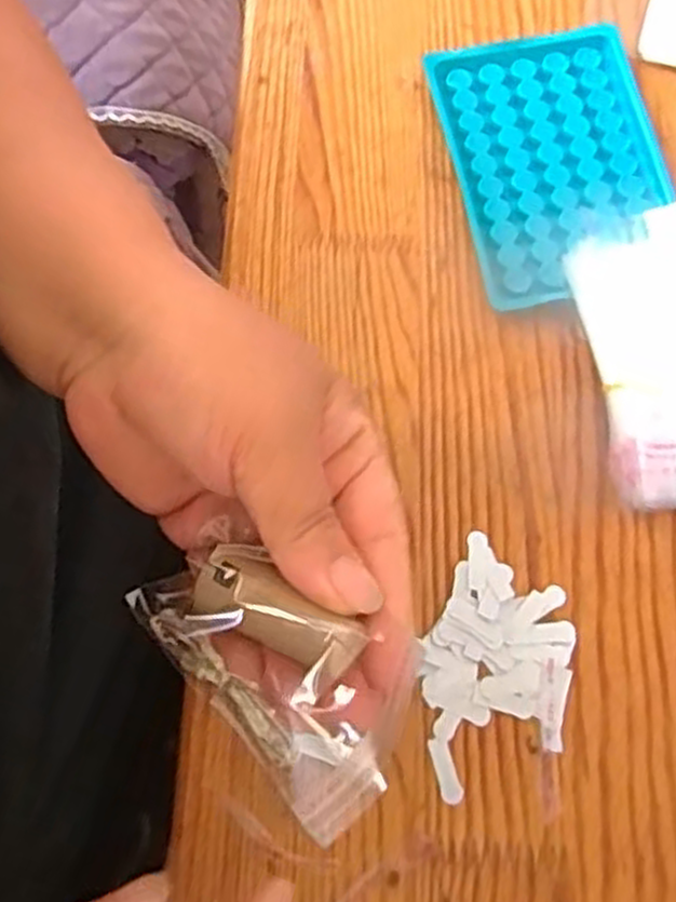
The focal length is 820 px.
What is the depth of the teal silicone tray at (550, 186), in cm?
37.4
